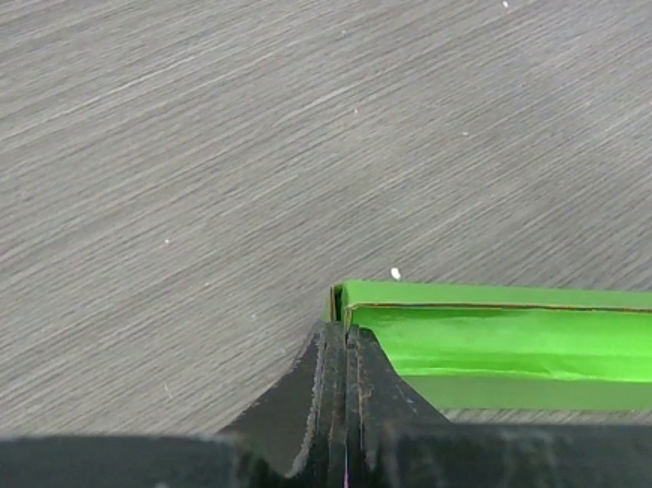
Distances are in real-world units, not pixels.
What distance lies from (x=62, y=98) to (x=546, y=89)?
231 millimetres

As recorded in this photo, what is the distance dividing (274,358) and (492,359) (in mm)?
101

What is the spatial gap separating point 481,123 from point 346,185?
0.076 metres

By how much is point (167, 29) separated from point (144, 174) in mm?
82

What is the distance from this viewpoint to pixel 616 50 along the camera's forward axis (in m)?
0.310

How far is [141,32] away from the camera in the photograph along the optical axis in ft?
0.962

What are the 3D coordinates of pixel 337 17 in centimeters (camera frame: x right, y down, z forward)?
(0.6, -11.6, 30.6)

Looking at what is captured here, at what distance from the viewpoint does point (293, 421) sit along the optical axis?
3.37 inches

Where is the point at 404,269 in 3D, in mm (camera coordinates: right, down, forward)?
(34, 11, 249)

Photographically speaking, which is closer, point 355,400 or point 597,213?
point 355,400

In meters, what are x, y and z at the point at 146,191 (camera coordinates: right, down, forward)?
(-0.076, -0.022, 0.257)

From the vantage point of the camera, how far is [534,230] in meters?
0.261

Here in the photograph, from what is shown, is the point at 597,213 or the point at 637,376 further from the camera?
the point at 597,213

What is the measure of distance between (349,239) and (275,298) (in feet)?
0.133

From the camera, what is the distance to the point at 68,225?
0.248 meters

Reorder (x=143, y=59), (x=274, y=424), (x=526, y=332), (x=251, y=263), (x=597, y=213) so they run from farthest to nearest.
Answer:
(x=143, y=59) > (x=597, y=213) > (x=251, y=263) > (x=526, y=332) > (x=274, y=424)

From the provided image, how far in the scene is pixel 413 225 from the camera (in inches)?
10.16

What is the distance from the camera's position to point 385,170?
269mm

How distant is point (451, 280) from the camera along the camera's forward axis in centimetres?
24.8

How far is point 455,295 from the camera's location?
0.501 ft

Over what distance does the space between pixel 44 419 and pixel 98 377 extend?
23 mm

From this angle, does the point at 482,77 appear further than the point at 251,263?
Yes

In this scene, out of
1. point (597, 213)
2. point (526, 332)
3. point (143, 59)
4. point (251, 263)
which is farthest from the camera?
point (143, 59)
